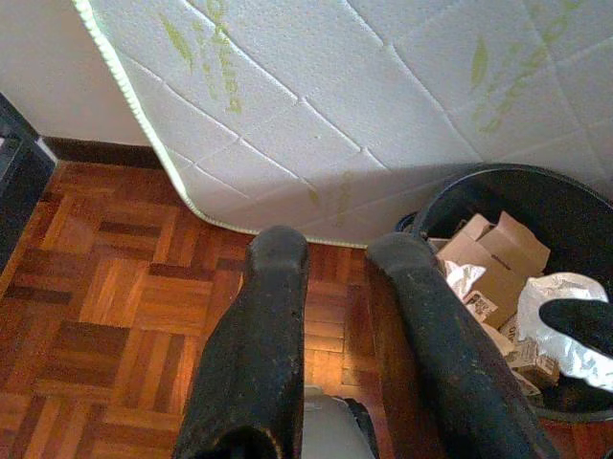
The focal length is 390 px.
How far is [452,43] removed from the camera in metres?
0.340

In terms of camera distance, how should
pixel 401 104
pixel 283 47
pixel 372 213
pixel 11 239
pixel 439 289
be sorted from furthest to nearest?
1. pixel 11 239
2. pixel 372 213
3. pixel 401 104
4. pixel 283 47
5. pixel 439 289

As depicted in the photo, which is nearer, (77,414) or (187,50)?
(187,50)

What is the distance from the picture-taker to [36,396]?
0.640 metres

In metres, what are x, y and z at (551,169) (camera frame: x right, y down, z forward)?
(0.299, -0.076, 0.479)

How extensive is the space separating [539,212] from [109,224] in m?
0.763

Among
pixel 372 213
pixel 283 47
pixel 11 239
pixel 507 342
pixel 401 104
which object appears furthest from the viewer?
pixel 11 239

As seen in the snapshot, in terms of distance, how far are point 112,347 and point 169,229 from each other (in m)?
0.238

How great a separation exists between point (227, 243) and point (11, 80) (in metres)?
0.452

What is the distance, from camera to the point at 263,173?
559 mm

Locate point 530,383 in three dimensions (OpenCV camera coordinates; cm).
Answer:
(28.2, 19.7, 49.6)

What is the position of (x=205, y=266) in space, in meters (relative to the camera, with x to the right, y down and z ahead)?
(-0.201, 0.068, 0.743)

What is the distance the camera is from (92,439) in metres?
0.611

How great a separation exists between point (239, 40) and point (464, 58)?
20.8 cm

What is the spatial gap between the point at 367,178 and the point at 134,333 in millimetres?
493

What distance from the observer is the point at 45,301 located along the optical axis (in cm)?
71.4

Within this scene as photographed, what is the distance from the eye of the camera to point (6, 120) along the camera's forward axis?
2.321 ft

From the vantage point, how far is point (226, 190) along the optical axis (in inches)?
24.34

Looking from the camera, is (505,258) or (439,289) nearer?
(439,289)

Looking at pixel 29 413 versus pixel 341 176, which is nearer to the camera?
pixel 341 176

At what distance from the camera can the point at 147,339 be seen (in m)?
0.686

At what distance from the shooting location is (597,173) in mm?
477

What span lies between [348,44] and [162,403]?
607mm
